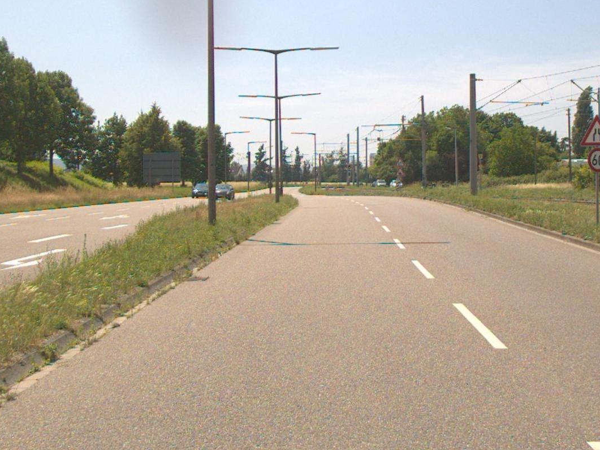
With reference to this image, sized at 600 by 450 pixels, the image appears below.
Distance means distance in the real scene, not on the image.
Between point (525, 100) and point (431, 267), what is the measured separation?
41112 mm

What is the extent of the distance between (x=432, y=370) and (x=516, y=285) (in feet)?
19.3

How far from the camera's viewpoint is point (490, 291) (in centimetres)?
1222

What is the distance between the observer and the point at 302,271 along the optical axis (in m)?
15.1

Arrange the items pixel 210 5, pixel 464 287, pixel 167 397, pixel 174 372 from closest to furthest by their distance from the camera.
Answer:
pixel 167 397 < pixel 174 372 < pixel 464 287 < pixel 210 5

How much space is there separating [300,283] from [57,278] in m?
3.45

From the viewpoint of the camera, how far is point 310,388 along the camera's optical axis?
6.83 meters

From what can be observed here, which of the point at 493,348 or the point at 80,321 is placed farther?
the point at 80,321

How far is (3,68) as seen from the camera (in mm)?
69657

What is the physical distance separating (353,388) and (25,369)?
2.64 m

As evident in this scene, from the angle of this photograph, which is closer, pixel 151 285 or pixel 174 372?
pixel 174 372

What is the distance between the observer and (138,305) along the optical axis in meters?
11.1

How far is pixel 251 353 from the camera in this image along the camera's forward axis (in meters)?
7.98

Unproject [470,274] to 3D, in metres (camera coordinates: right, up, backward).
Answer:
(2.68, -0.74, -14.27)

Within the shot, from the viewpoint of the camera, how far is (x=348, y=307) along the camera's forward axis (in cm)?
1077

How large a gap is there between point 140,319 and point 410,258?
26.5ft

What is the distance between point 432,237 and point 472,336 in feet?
44.9

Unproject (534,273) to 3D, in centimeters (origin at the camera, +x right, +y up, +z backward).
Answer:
(373, -73, -1441)

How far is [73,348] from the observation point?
330 inches

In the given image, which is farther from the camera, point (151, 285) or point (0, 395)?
point (151, 285)

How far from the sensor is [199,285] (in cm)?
1341

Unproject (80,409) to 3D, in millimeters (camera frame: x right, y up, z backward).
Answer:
(-1441, -1153, -6161)

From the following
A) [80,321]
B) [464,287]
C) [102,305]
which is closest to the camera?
[80,321]
